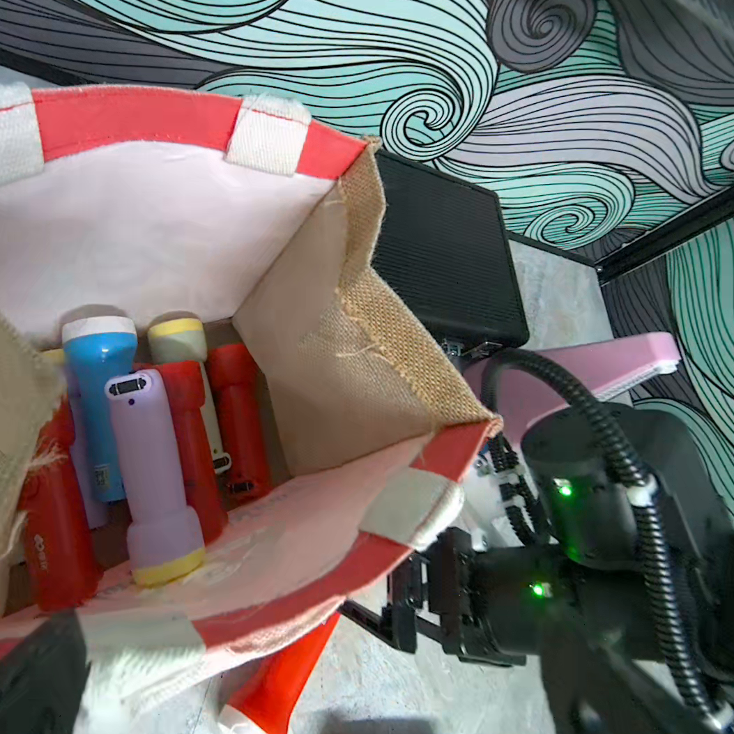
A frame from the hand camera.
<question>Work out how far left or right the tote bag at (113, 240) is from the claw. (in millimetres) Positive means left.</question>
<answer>119</answer>
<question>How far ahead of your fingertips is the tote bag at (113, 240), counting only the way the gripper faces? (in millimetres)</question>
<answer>222</answer>
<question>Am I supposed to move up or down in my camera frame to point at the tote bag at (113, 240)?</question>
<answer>up</answer>
